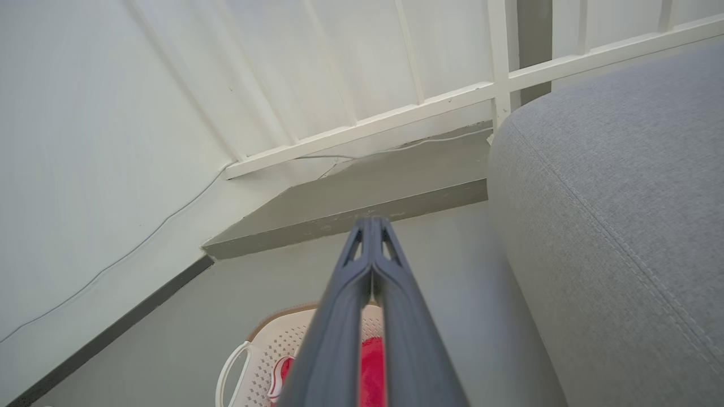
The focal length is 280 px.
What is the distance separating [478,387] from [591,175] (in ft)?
1.163

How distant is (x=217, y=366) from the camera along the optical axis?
625 millimetres

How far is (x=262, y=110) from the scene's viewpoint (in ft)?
3.003

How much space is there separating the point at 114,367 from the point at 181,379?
0.947 feet

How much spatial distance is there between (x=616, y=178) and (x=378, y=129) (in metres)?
0.601

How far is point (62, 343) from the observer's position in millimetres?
750

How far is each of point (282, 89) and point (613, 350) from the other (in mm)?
984

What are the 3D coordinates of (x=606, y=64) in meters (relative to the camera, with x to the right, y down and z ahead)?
(0.578, -0.330, 0.631)

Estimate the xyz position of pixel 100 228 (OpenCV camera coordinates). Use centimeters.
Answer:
(-72.5, 6.9, 74.0)

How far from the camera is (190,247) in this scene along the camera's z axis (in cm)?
90.7

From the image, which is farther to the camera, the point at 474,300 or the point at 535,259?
the point at 474,300

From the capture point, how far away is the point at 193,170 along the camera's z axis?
847 mm

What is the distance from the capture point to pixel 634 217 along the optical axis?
20.8 centimetres

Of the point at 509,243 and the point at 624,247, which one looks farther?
the point at 509,243

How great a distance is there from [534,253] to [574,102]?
19.9 cm

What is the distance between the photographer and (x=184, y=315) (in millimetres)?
802

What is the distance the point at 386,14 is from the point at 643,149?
2.549 feet

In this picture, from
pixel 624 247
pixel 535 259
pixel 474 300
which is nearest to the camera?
pixel 624 247

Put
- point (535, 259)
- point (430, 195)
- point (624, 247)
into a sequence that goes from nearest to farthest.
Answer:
point (624, 247), point (535, 259), point (430, 195)

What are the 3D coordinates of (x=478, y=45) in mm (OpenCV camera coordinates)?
(357, -485, 839)

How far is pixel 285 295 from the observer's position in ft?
2.371

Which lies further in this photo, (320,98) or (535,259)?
(320,98)

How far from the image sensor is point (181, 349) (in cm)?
70.4
